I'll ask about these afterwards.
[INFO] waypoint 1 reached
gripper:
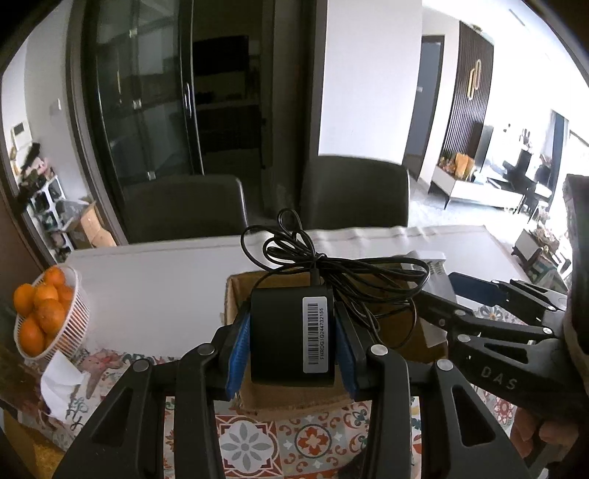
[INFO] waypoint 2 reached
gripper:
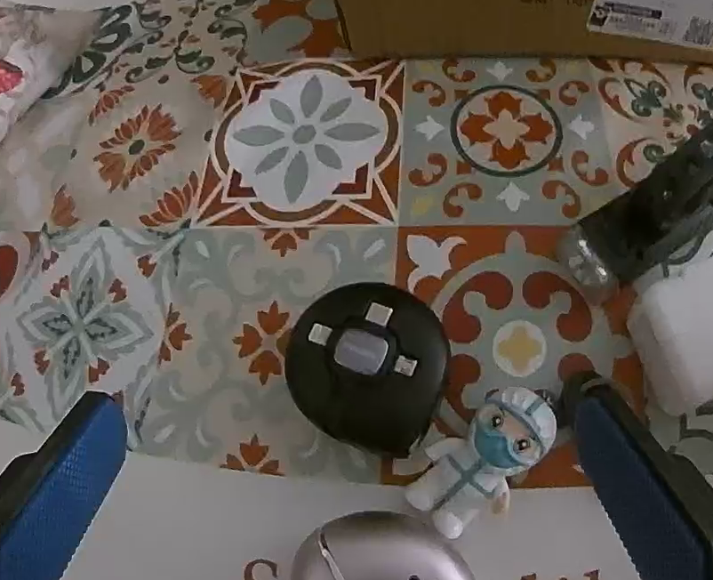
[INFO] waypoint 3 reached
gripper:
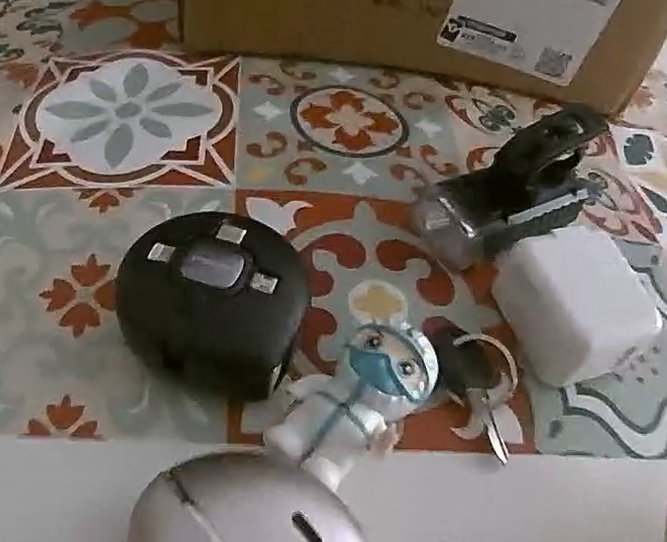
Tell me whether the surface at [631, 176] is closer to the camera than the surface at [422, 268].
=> no
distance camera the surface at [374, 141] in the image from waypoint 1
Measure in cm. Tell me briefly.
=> Approximately 122 centimetres.
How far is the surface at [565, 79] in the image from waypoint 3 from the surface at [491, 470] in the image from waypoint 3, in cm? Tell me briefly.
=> ~22 centimetres
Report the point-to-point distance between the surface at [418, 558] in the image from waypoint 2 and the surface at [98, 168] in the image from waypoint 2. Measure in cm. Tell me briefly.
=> That's roughly 24 centimetres.
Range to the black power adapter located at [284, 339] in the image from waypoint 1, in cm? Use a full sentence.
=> The camera is 10 centimetres from the black power adapter located at [284, 339] in the image from waypoint 1.
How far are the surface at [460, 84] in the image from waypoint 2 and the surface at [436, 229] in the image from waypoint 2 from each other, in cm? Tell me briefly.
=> Close to 8 centimetres.
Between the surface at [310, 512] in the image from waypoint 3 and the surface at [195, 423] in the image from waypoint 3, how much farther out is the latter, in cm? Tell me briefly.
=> That's about 4 centimetres.
